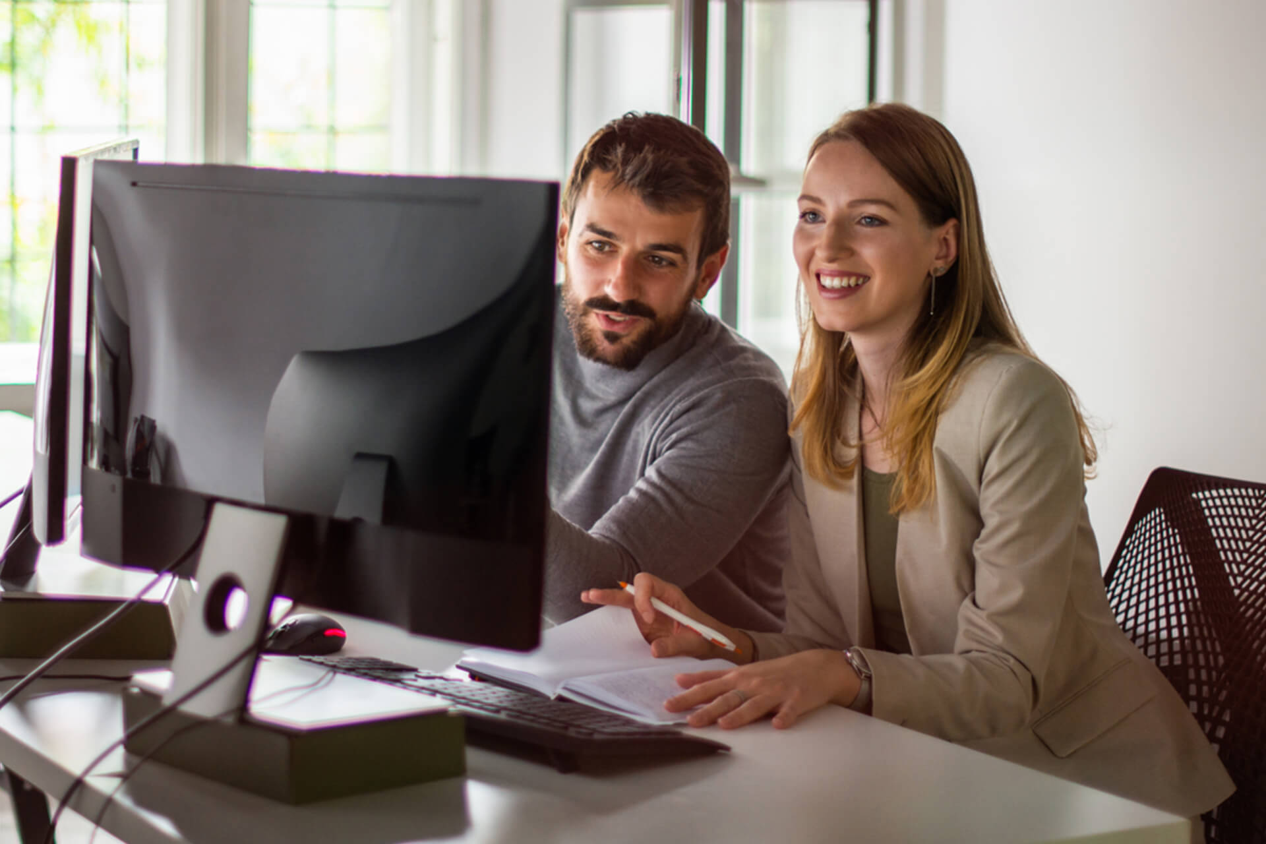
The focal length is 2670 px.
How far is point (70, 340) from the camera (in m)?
2.079
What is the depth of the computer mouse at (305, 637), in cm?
212.4
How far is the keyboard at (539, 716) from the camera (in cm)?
193.4
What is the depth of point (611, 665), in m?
2.073
